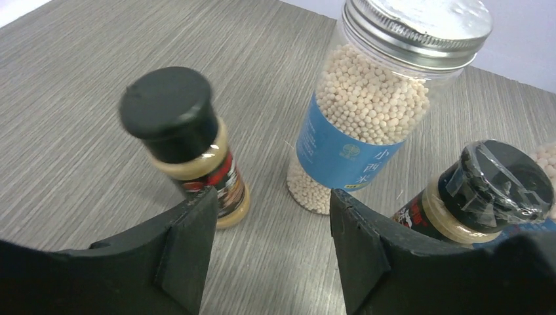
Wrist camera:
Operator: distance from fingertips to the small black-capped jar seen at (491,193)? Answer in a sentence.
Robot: I estimate 0.097 m.
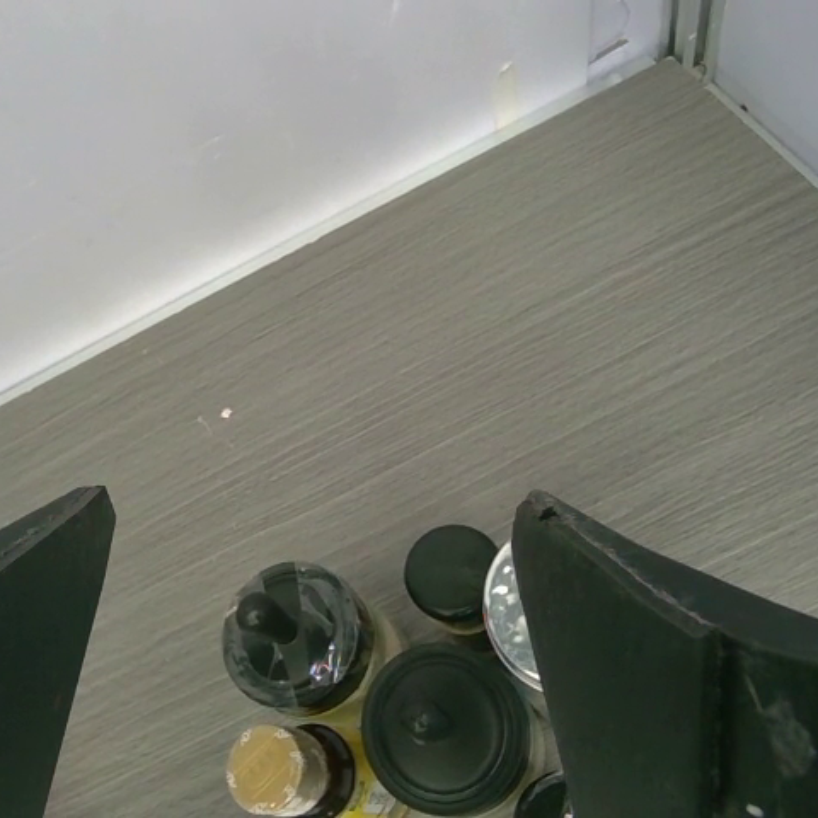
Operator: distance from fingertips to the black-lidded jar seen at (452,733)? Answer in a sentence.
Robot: I estimate 0.163 m.
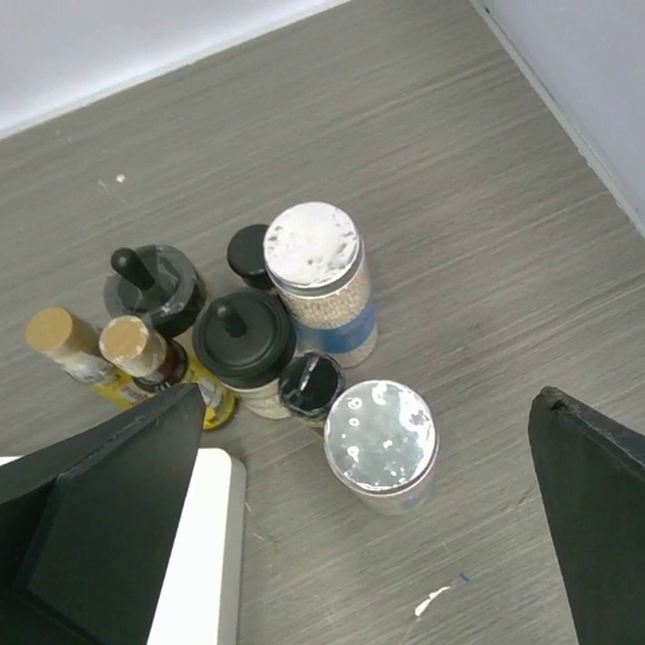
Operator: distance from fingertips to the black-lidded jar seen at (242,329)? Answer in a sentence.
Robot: I estimate 0.219 m.
